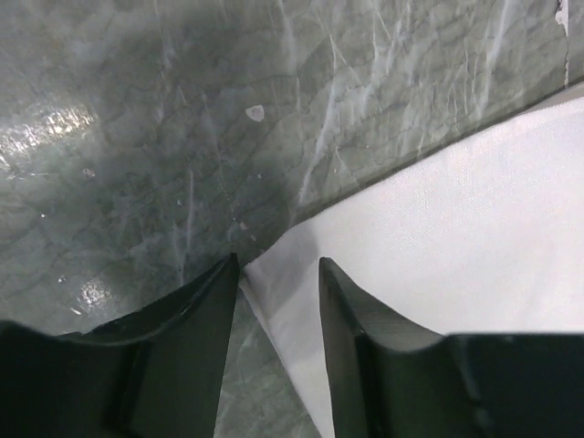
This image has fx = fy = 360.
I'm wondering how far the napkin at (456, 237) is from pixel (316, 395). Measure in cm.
Roughly 11.9 cm in a straight line.
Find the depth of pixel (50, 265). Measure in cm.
12.6 cm, roughly.
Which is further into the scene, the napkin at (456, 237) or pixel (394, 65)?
The more distant is the napkin at (456, 237).
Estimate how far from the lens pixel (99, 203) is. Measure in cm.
I'd say 12.7 cm.
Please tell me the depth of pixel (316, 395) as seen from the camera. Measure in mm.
196 mm or so.
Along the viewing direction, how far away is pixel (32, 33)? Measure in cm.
Maybe 10.6 cm.
